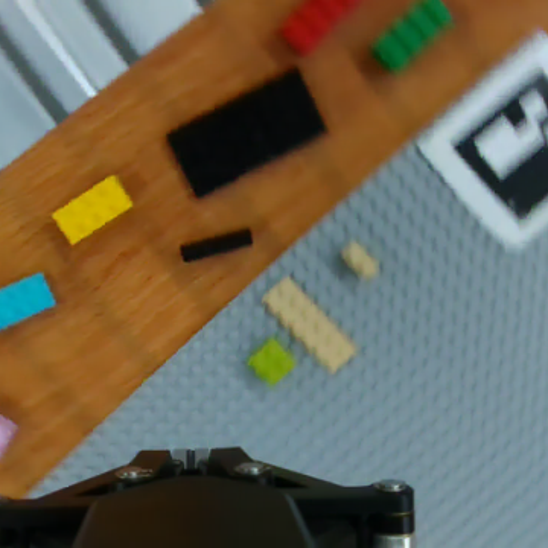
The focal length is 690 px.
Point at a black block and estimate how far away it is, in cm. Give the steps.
Position in the image: (262, 124)
Opposite edges: (182, 166), (311, 98)
Span in pixels = √((311 - 182)² + (166 - 98)²) = 146 px
Physical span ≈ 6.3 cm
Distance = focal length × physical span / span in pixels = 690 × 6.3 / 146 = 29.8 cm
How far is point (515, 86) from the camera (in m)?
0.30
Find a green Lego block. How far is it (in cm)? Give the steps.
Position in the image: (273, 363)
Opposite edges: (258, 375), (285, 348)
Span in pixels = √((285 - 258)² + (375 - 348)²) = 38 px
Physical span ≈ 1.7 cm
Distance = focal length × physical span / span in pixels = 690 × 1.7 / 38 = 30.9 cm
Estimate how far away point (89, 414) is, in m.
0.32
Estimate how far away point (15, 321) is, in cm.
31.2
